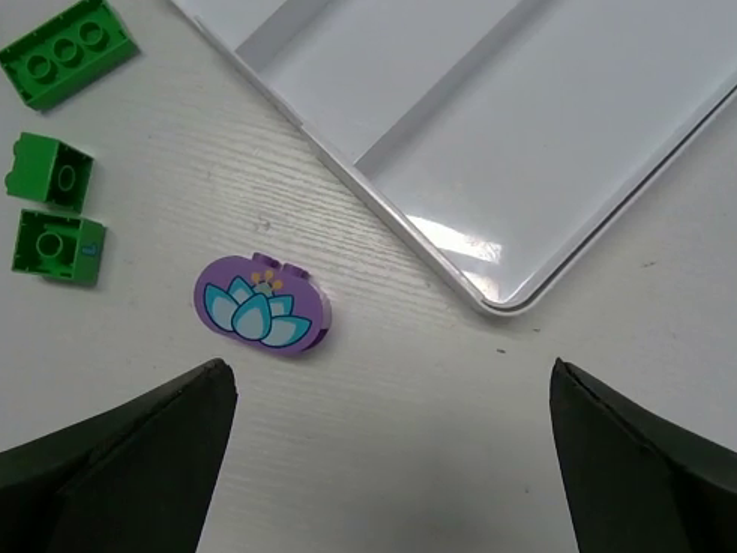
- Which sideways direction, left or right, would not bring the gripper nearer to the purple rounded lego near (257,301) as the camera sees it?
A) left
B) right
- B)
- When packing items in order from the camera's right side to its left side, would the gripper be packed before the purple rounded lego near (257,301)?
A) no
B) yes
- B)
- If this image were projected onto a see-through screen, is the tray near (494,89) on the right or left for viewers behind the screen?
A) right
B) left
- B)
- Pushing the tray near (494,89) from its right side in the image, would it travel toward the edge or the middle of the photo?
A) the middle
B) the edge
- A)
